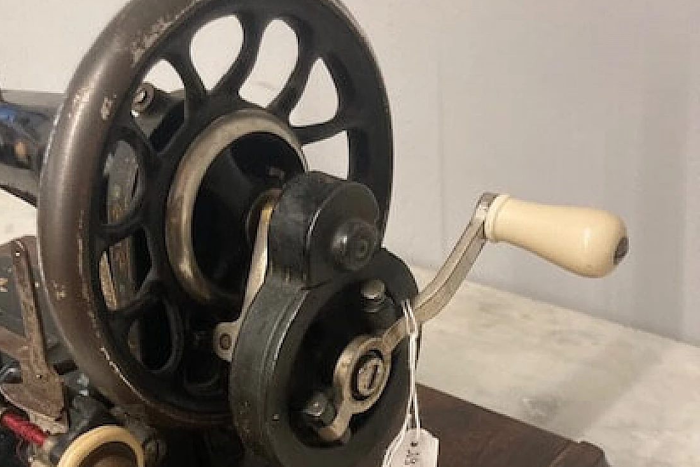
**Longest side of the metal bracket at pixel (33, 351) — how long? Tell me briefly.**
Looks like 7 centimeters.

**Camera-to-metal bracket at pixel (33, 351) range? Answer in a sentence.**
It's 56 centimeters away.

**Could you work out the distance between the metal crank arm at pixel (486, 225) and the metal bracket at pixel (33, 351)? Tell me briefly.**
16 centimeters or so.

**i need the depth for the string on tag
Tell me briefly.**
57 centimeters, roughly.

